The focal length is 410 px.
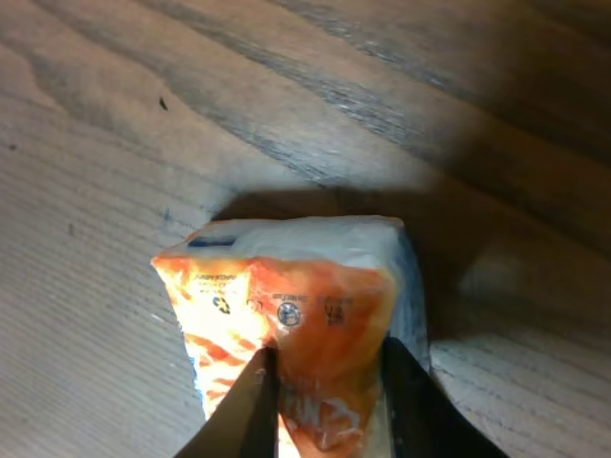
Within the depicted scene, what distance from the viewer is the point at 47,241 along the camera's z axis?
137 millimetres

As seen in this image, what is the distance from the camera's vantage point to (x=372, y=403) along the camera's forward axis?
8.4 centimetres

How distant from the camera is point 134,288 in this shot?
5.10 inches

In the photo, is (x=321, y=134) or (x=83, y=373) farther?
(x=83, y=373)

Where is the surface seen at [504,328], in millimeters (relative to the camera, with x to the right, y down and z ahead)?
(45, 23, 92)

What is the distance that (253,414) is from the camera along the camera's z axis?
0.065m

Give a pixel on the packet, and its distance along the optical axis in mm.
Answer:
[295,299], 81 mm

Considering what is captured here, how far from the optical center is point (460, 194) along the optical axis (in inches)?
3.36

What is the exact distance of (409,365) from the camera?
0.077 metres

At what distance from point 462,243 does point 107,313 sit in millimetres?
114

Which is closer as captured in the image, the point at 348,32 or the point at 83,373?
the point at 348,32

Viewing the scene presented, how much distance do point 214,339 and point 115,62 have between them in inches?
2.86

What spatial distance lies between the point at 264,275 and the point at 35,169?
0.296 feet

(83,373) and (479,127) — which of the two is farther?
(83,373)

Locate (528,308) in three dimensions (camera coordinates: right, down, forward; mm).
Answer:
(49, 17, 88)

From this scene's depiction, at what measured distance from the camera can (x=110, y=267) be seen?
130 millimetres

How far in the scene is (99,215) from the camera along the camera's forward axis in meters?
0.124

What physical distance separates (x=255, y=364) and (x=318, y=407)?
1.7 cm
